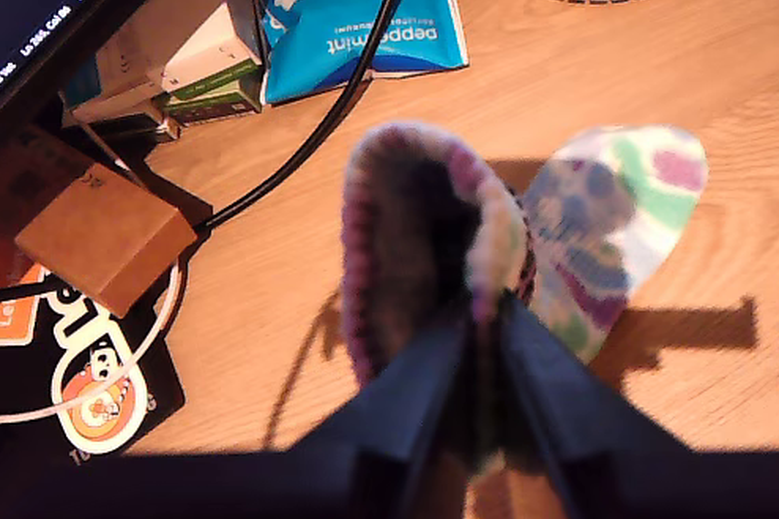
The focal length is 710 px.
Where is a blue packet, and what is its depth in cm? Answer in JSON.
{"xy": [319, 10], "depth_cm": 39.5}
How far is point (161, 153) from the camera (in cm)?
41.5
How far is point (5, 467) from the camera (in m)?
0.343
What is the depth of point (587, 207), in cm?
34.7
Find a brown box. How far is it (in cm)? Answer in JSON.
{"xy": [78, 218], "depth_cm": 34.6}
